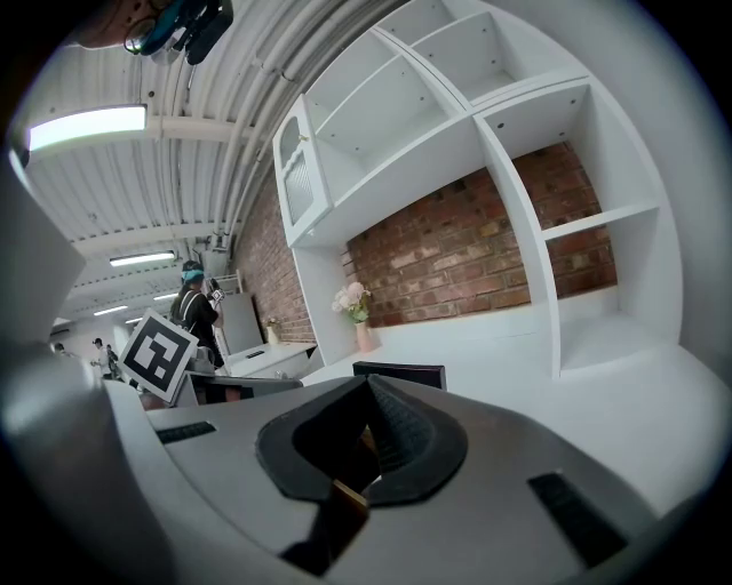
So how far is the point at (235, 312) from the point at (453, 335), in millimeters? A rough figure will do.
2641 mm
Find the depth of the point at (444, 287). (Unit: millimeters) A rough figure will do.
608 mm
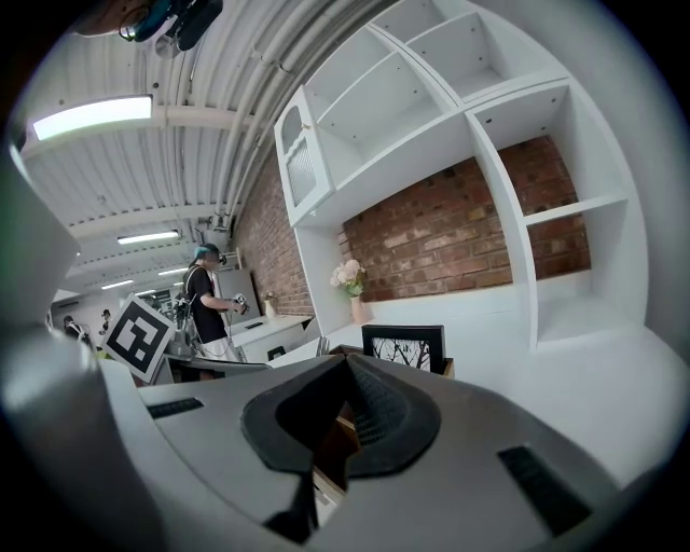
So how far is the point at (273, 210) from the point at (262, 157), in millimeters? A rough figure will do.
775 mm
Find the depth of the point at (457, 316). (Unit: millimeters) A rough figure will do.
500 mm
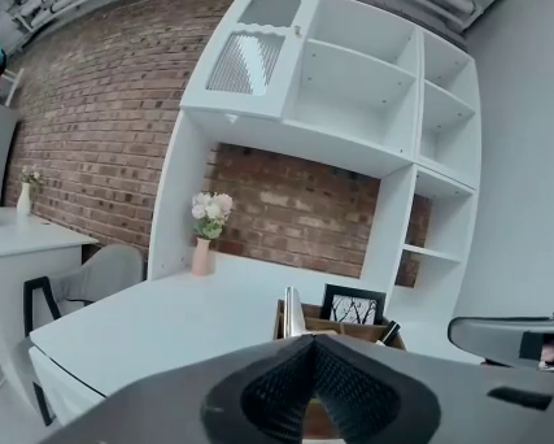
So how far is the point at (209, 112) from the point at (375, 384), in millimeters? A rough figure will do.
647 mm
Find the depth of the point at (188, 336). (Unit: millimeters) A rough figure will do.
334 mm
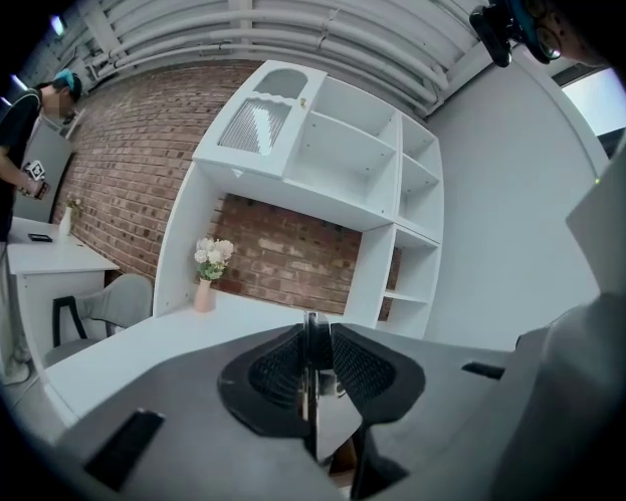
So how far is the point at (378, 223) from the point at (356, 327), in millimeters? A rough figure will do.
526 mm
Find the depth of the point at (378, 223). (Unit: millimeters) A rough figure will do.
554 mm
